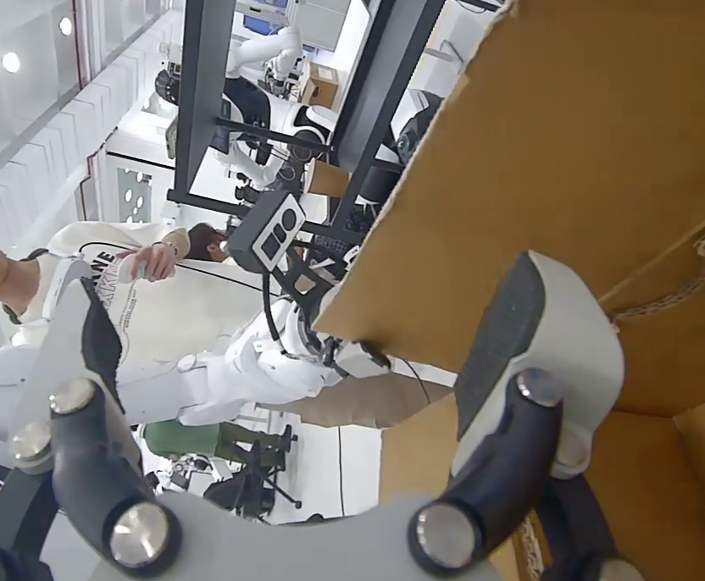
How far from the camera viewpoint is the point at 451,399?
30.6 cm

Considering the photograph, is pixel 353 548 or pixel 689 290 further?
pixel 689 290

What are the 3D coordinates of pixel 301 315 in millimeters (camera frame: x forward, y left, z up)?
(362, 46, -26)

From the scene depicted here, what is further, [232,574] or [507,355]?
[507,355]

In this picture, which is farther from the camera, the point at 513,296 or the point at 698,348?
the point at 698,348

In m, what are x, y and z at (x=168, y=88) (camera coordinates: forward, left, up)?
(1.572, 0.776, 0.824)

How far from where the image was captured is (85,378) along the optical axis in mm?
82

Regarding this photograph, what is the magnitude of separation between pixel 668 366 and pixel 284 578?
0.281m

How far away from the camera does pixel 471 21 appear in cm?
185.4

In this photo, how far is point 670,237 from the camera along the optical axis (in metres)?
0.180

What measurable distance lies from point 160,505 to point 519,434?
58 mm

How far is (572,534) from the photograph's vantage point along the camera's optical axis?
0.082 metres

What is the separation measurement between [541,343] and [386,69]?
696 mm

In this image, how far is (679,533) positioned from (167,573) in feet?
1.042

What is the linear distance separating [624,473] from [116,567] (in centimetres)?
30.2

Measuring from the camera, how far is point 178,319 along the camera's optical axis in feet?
2.598

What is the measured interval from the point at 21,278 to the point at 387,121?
777 mm

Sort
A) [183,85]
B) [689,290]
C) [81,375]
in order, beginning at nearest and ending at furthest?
[81,375] → [689,290] → [183,85]

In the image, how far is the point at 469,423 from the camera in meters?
0.088

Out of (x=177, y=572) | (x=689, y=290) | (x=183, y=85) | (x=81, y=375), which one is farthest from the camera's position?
(x=183, y=85)

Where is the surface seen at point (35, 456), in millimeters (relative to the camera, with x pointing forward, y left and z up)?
(73, 58, -31)

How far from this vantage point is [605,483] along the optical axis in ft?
0.861

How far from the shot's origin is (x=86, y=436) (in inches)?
2.77
